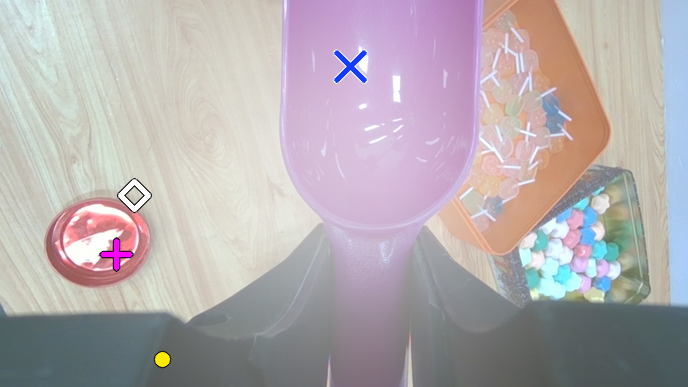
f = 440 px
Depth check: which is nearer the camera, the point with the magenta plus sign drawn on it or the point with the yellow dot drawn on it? The point with the yellow dot drawn on it, it seems.
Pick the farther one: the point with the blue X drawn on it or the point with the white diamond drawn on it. I'd go with the point with the white diamond drawn on it.
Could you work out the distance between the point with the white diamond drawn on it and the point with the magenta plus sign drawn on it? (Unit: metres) Estimated: 0.045 m.
